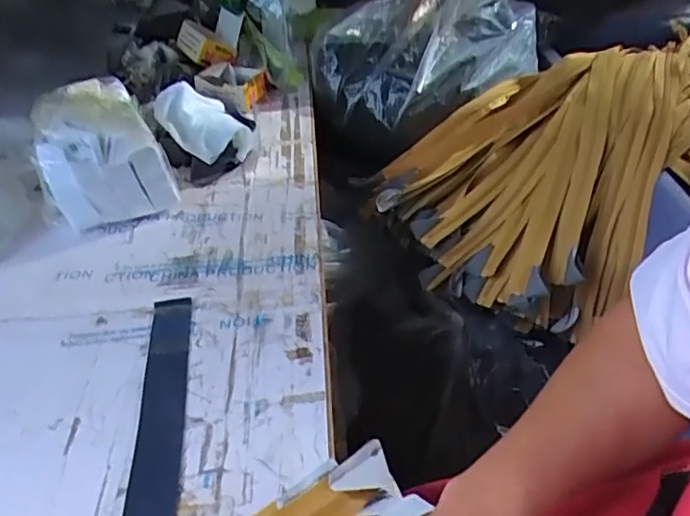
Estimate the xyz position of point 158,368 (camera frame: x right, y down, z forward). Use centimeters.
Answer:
(-17.0, 10.1, 54.7)

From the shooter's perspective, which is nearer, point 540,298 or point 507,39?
point 540,298

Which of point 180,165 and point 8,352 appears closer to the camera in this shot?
point 8,352

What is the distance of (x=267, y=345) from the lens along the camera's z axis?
0.561 m

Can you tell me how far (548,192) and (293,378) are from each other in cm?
49.6

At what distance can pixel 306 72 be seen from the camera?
983mm

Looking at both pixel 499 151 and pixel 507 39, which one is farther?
pixel 507 39

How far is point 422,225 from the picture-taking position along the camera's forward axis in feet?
2.687

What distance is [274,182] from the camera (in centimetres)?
76.1

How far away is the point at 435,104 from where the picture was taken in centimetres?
91.8

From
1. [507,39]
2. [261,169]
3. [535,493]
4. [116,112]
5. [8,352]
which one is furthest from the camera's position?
[507,39]

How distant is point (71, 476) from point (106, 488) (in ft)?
0.103

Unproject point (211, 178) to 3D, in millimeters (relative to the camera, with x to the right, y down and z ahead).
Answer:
(-170, -101, 760)

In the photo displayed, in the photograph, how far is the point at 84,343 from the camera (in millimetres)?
578

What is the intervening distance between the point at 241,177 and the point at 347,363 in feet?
0.926

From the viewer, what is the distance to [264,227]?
0.688 metres

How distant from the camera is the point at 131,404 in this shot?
514 mm

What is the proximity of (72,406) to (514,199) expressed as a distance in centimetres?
61.0

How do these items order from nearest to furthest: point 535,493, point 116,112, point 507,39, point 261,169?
point 535,493
point 116,112
point 261,169
point 507,39

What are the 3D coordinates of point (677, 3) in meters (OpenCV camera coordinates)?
(0.696, -0.534, 1.253)

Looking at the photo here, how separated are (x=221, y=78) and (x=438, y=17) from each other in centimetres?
35.9

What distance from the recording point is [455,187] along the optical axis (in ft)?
2.897

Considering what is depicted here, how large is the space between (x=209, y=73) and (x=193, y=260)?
39.3 cm
